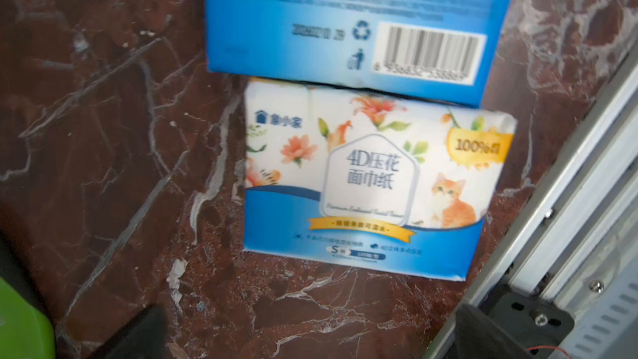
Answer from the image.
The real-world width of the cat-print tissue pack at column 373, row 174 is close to 3.4 inches.
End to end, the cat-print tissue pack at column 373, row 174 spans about 4.9 inches.
